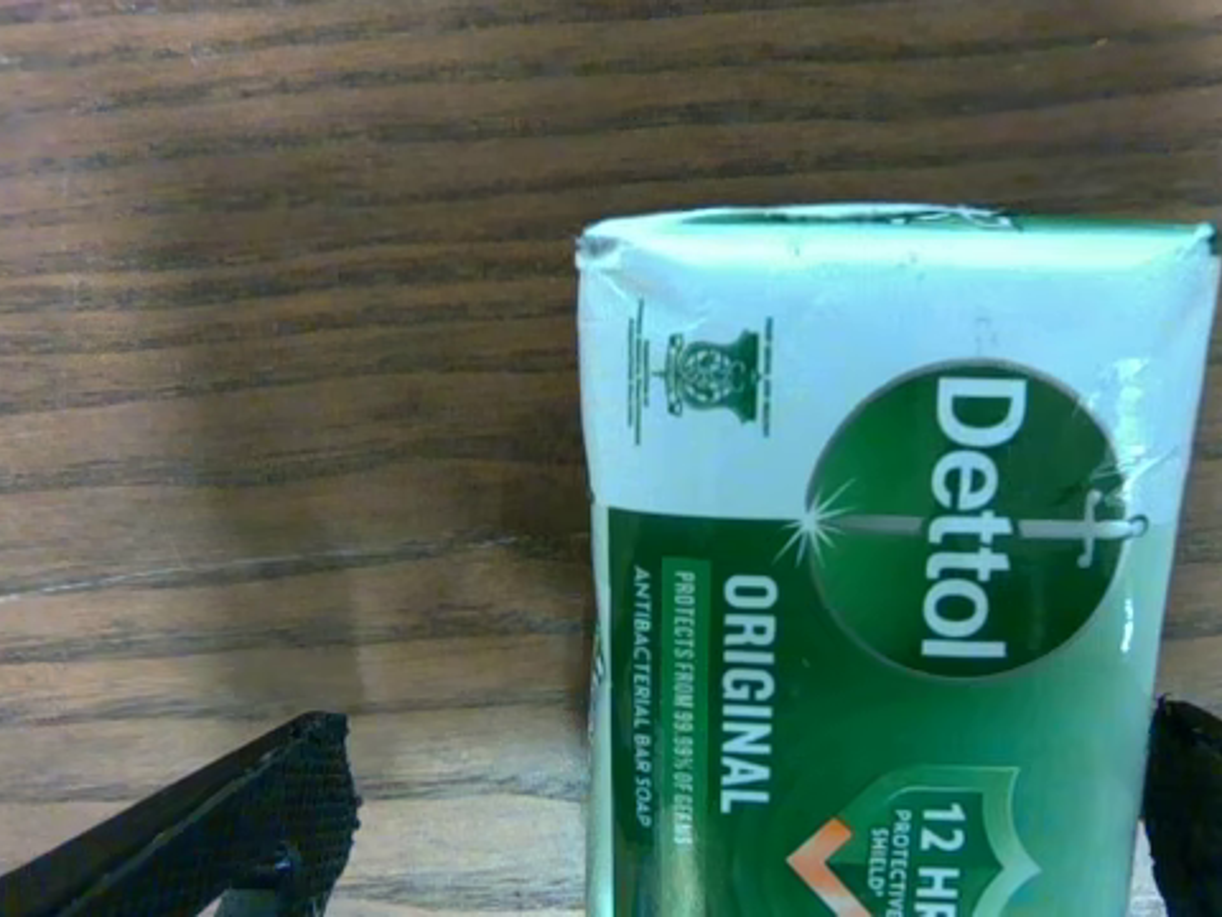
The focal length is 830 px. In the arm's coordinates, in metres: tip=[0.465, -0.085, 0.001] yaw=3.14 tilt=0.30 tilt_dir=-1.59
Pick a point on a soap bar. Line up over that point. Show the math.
Soap bar: at (899, 510)
Spot straight below the gripper: (721, 752)
Gap right in the image ≈ 0.015 m
Gap up in the image ≈ 0.033 m
Image right, in the arm's axes = (cos(yaw), sin(yaw)) = (cos(3.14), sin(3.14)) = (-1.000, 0.002)
Image up, in the arm's axes = (-sin(yaw), cos(yaw)) = (-0.002, -1.000)
Move = gap right · image right + gap up · image up = 0.015 · (-1.000, 0.002) + 0.033 · (-0.002, -1.000) = (-0.015, -0.033) m
Goal = tip + move = (0.465, -0.085) + (-0.015, -0.033) = (0.450, -0.118) m
Distance to move = √((-0.015)² + (-0.033)²) = 0.036 m
Already lined up (within 0.02 m)? 0.036 ≥ 0.02, so no
